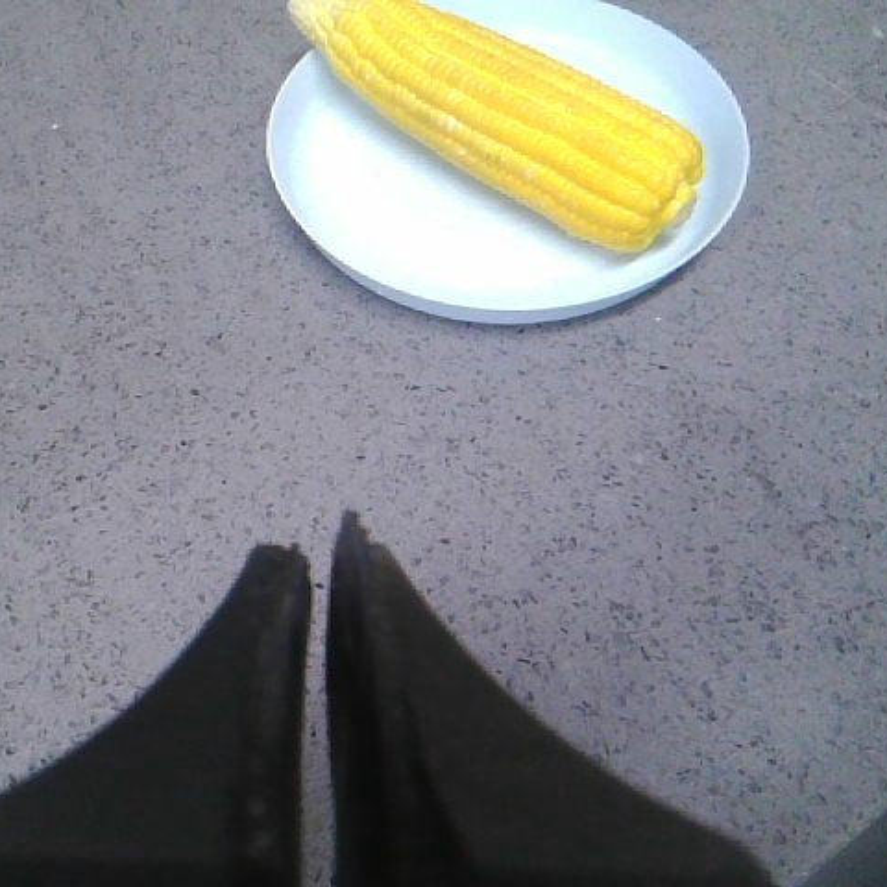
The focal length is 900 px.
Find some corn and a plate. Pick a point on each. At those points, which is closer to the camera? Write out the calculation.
Corn: at (507, 115), depth: about 32.3 cm
Plate: at (368, 204), depth: about 35.7 cm
Compare the depths: 32.3 < 35.7
Closer to the camera: corn
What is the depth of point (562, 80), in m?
0.323
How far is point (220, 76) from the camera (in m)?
0.412
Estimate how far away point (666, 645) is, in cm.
25.9
